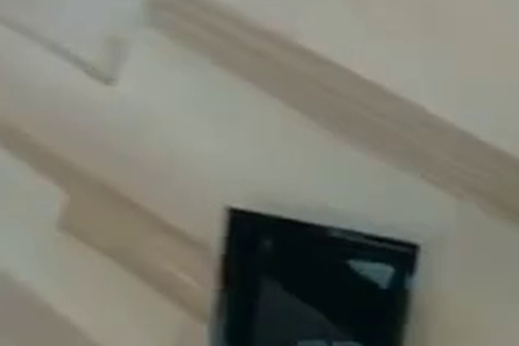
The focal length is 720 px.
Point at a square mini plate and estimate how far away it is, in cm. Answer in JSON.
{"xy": [316, 281], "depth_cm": 22.6}
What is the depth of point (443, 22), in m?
0.206
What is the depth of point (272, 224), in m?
0.231
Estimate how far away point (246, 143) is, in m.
0.237
